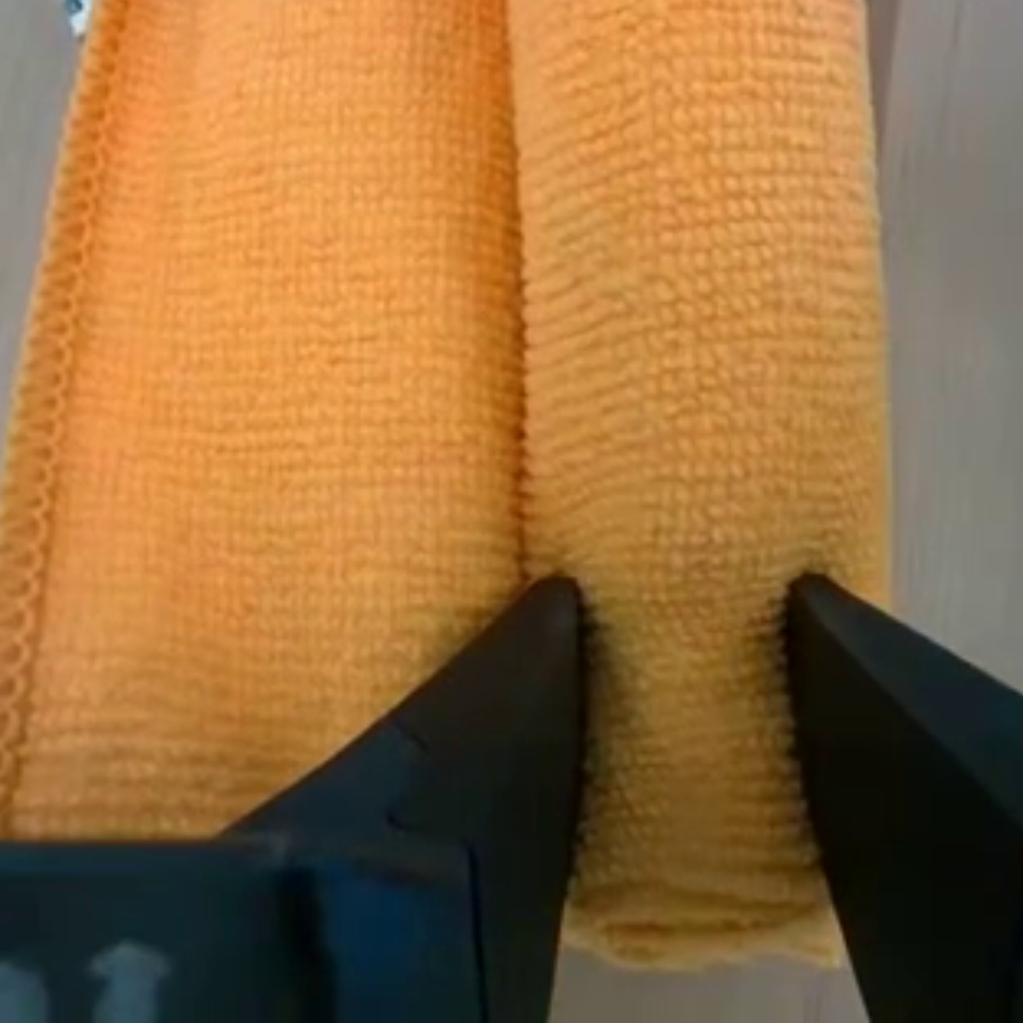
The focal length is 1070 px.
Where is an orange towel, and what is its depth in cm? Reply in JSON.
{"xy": [631, 303], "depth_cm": 10.3}
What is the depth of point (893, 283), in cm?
11.0
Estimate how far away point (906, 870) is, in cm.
7.5
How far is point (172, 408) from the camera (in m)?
0.11
